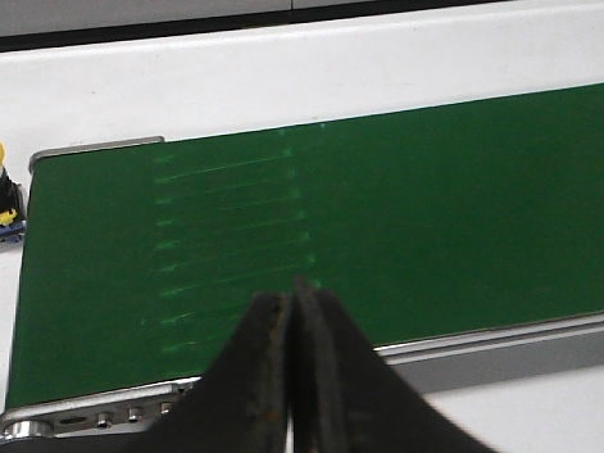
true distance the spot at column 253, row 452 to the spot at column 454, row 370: 28.9 cm
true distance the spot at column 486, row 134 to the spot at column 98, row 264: 23.5 cm
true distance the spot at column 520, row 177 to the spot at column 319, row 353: 29.4 cm
